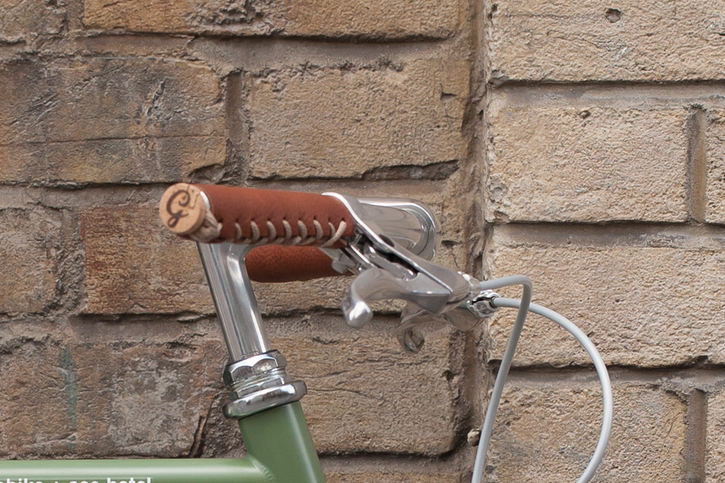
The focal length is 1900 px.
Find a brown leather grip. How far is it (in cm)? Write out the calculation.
Position in the image: (262, 226)
Edge pixels: (161, 203), (342, 244)
Size in pixels = √((342 − 161)² + (244 − 203)²) = 186 px
Real size ≈ 9.1 cm
Depth = focal length × real size / size in pixels = 1900 × 9.1 / 186 = 93.0 cm
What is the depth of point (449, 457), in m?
1.310
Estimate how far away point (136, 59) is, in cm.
130.2
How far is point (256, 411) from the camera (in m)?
0.995
